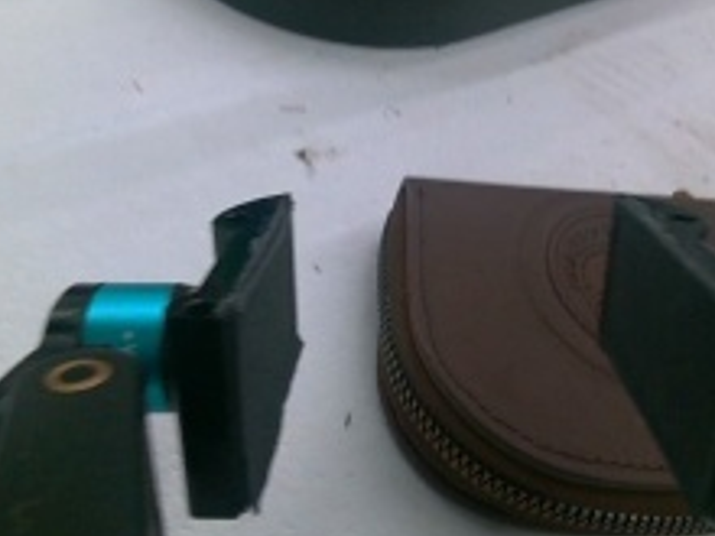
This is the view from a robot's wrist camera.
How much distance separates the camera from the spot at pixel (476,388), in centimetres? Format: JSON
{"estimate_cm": 13.6}
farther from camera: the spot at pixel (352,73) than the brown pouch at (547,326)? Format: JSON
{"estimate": true}
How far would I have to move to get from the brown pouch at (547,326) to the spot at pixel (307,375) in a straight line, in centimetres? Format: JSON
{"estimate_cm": 5.5}
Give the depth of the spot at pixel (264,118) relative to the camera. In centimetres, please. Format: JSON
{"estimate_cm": 22.0}
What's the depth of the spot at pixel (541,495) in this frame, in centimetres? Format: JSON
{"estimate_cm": 13.2}
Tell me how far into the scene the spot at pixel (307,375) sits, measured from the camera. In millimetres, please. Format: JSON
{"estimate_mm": 162}
